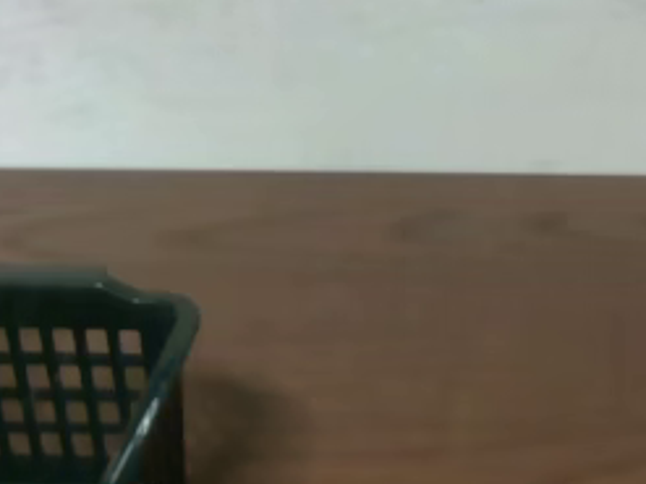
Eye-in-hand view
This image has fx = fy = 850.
Query: Looking at this photo, would you say the spot at (139, 422) is nearer to the camera than the spot at (540, 226)?
A) No B) Yes
Result: B
Query: The spot at (132, 207) — depth?
A) 0.83 metres B) 0.59 metres
Result: B
Query: Who is nearer to the camera, the spot at (545, 273) or the spot at (236, 406)?
A) the spot at (236, 406) B) the spot at (545, 273)
Result: A
